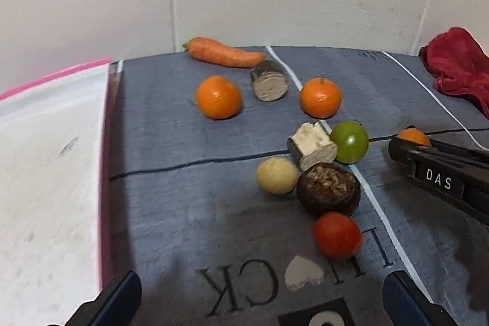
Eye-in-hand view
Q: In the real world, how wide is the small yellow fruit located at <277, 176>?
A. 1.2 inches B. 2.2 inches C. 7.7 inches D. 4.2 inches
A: A. 1.2 inches
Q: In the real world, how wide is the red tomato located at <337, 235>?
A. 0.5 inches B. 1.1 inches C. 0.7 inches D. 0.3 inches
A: B. 1.1 inches
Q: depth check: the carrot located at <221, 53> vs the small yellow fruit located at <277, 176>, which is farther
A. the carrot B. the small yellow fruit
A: A. the carrot
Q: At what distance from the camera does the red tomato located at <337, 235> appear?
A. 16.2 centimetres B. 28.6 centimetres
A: A. 16.2 centimetres
